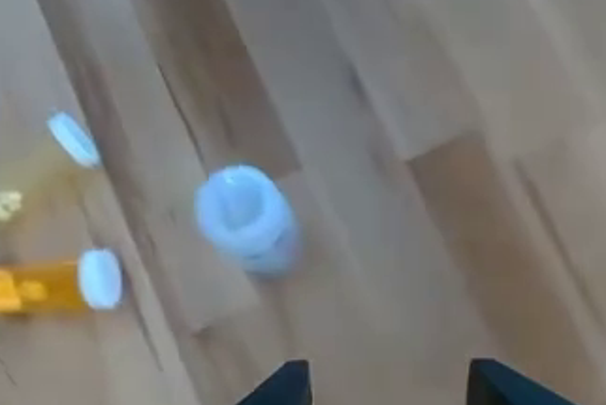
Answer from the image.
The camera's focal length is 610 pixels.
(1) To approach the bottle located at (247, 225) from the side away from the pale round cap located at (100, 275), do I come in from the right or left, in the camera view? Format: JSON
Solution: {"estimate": "right"}
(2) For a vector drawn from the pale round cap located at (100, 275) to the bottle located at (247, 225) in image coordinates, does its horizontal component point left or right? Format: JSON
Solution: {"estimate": "right"}
